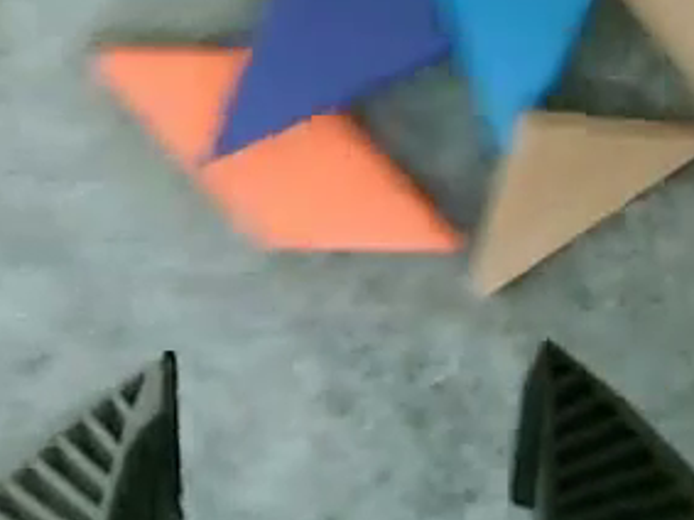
Tell me how far it is between the surface at (x=329, y=467) and the surface at (x=104, y=234). Round it. Say it as you would aloud. two inches
How much distance lies between the surface at (x=673, y=351) and the surface at (x=548, y=133), point to point? Round it. Say it as you would aloud. two inches
what's the real distance the surface at (x=555, y=268) to the surface at (x=251, y=489)
Round it. Say it as you would aloud. three inches
Estimate the camera's range to the surface at (x=251, y=489). Round it. Say it as you would aloud. eight inches
Camera-to-surface at (x=555, y=268) range? Round it. Say it as you would aloud. eight inches
